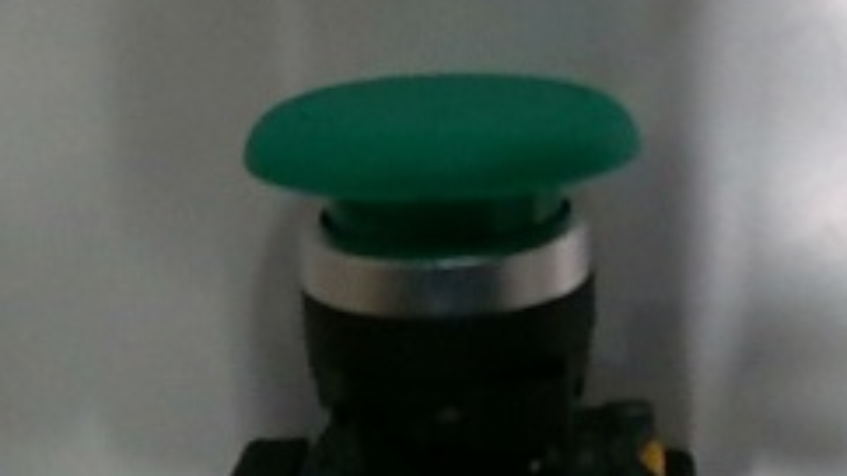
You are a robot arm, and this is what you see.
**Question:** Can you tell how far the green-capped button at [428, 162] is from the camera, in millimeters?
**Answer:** 139 mm.

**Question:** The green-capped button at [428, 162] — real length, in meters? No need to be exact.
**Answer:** 0.04 m.

